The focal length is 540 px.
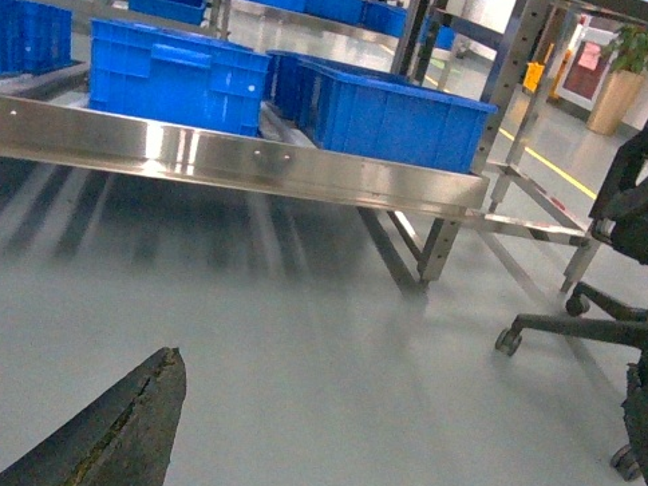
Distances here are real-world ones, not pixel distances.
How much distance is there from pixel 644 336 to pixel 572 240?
0.405 metres

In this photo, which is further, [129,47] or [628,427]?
[129,47]

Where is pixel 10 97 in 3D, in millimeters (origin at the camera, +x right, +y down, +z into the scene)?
(-540, -251, 941)

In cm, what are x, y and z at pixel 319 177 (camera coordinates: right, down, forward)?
(-0.9, -13.5, 112.6)

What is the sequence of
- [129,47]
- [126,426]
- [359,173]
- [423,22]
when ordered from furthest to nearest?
[423,22] → [359,173] → [129,47] → [126,426]

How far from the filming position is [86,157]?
3.331 ft

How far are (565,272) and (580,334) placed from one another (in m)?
0.501

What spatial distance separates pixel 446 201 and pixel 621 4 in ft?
1.978

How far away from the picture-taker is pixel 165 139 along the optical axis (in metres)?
1.033

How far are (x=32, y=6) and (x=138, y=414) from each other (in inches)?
59.41

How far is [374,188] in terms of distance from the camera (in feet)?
3.813

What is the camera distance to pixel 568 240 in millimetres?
1518

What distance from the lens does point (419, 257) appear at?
1.541 metres

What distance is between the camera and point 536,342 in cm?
136.2

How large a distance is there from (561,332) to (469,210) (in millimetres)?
368

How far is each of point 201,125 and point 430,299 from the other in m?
0.755

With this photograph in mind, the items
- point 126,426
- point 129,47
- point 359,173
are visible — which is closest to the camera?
point 126,426

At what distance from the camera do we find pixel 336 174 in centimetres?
113.0

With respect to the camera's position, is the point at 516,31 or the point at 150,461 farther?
the point at 516,31

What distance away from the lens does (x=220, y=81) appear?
39.06 inches

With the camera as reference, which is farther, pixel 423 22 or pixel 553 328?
pixel 423 22

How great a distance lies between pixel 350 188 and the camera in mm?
1150

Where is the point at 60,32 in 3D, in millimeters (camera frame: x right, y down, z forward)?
(-735, -587, 1535)
